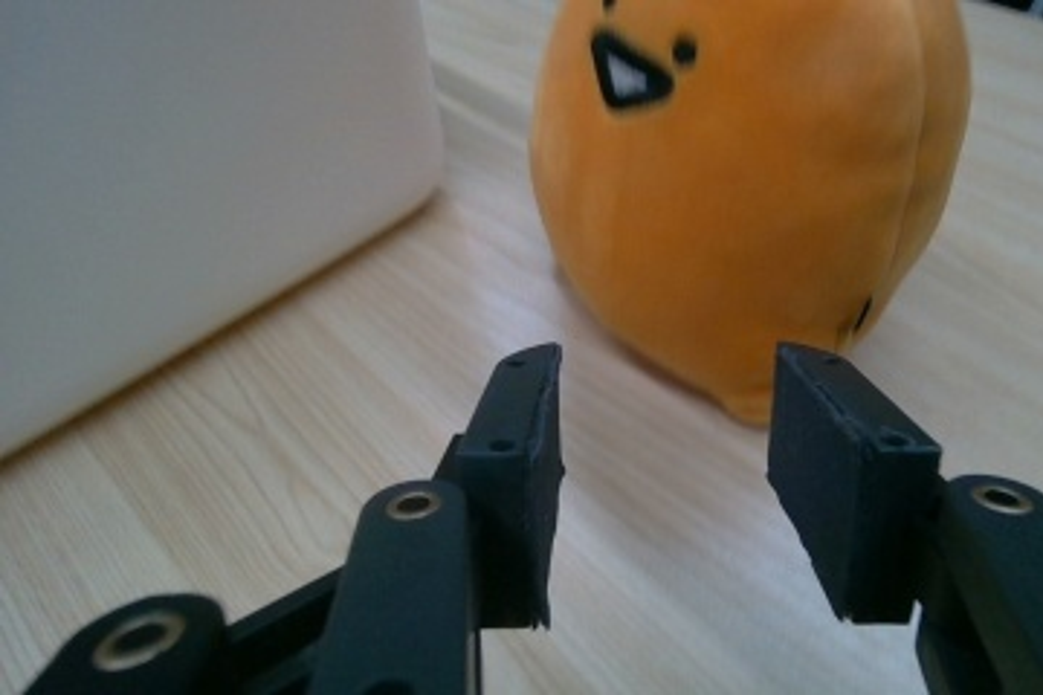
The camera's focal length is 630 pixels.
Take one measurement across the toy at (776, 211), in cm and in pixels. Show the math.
Actual size ~ 11.1 cm
Opposite edges: (540, 211), (940, 211)
Size in the image = 940 - 540 = 400 px
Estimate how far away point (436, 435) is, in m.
0.200
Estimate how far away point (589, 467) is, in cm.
19.4
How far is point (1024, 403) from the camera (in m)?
0.210
